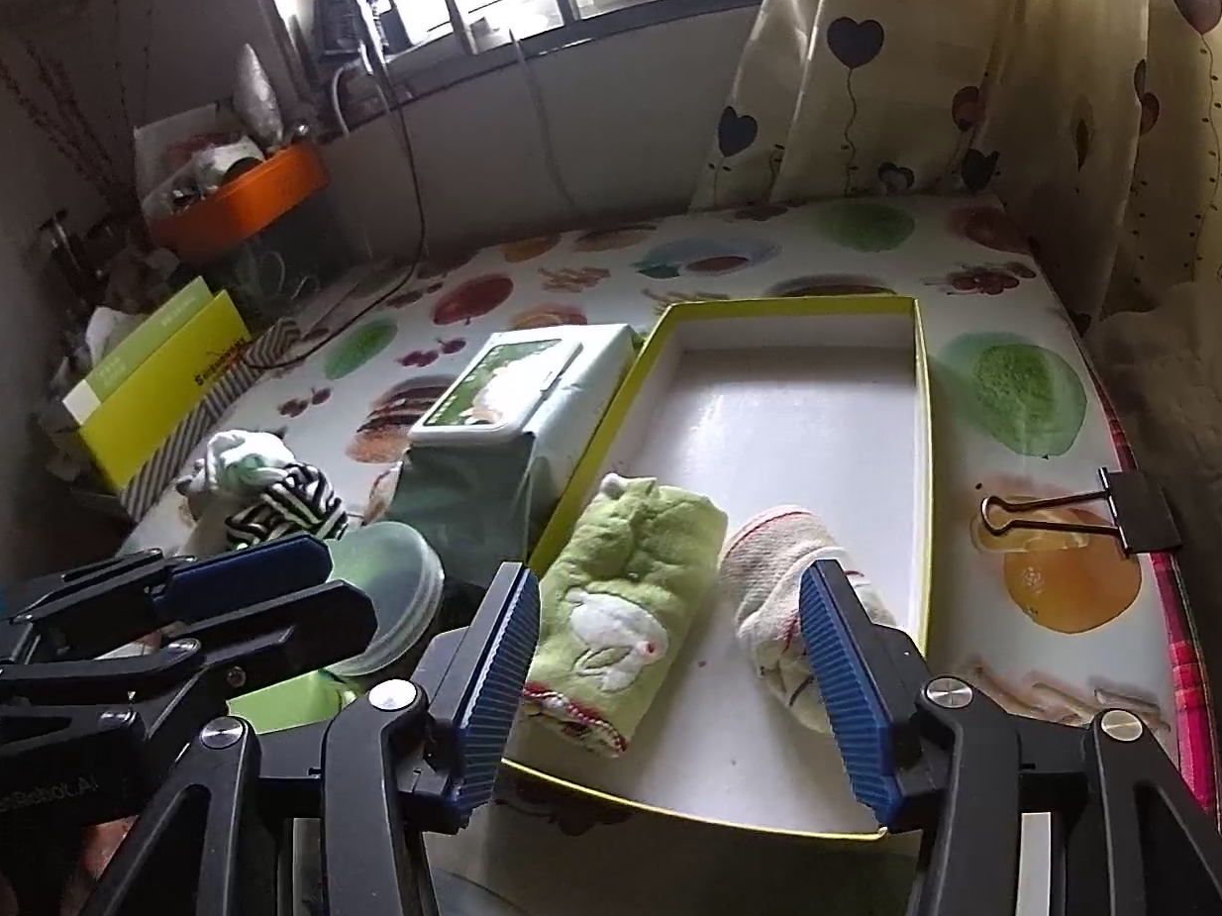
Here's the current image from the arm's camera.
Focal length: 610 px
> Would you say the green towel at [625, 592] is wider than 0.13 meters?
no
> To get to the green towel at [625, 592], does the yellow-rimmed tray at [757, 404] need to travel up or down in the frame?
down
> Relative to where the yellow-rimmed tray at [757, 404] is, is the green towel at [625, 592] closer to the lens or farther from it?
closer
